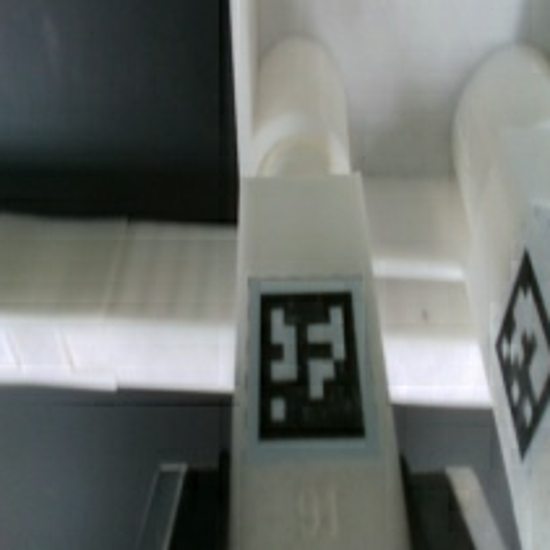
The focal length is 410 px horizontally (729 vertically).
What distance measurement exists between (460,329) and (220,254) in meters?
0.086

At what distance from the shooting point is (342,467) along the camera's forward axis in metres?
0.070

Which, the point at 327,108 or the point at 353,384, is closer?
the point at 353,384

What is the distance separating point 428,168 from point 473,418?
9.6cm

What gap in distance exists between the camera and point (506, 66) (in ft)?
0.397

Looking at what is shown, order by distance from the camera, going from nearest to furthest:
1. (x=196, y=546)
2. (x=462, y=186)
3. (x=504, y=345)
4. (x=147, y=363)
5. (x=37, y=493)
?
(x=196, y=546), (x=504, y=345), (x=462, y=186), (x=147, y=363), (x=37, y=493)

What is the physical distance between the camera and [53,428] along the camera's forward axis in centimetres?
22.4

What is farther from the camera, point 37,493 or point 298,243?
point 37,493

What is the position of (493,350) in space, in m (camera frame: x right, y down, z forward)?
(0.058, 0.011, 0.108)

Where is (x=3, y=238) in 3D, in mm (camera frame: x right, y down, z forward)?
(-103, -8, 159)

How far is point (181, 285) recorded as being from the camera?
149mm

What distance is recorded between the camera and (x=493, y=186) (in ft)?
0.359

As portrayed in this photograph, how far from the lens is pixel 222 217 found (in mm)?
161

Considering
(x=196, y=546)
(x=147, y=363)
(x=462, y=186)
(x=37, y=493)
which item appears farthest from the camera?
(x=37, y=493)

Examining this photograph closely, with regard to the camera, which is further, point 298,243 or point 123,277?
point 123,277

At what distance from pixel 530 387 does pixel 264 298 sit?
6.1 cm

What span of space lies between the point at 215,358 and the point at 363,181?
0.064m

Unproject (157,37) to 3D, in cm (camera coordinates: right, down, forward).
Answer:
(-3.8, -4.3, 13.4)

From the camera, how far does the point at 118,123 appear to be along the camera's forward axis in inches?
5.79

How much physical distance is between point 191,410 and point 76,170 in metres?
0.088

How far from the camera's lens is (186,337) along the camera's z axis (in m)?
0.144

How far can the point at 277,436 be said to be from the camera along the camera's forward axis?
0.235 ft

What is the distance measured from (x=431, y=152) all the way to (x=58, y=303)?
13.3 cm
